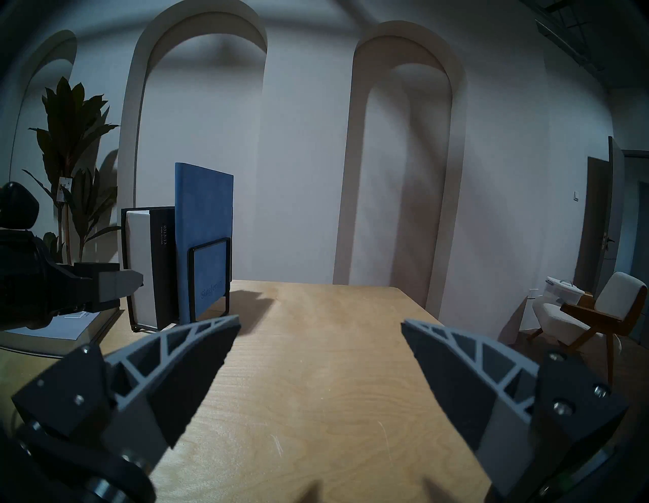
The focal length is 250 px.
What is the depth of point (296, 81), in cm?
128.8
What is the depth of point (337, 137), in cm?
137.4
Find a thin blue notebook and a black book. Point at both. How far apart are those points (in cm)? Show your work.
Thin blue notebook: at (203, 191), depth ≈ 32.7 cm
Black book: at (147, 228), depth ≈ 25.5 cm
Offset across the image ≈ 6.5 cm
Depth offset = 32.7 − 25.5 = 7.2 cm
Distance = √(offset across the image² + depth offset²) = √(6.5² + 7.2²) = 9.7 cm
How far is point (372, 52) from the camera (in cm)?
148.3
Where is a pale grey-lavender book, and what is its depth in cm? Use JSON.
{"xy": [84, 332], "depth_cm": 26.7}
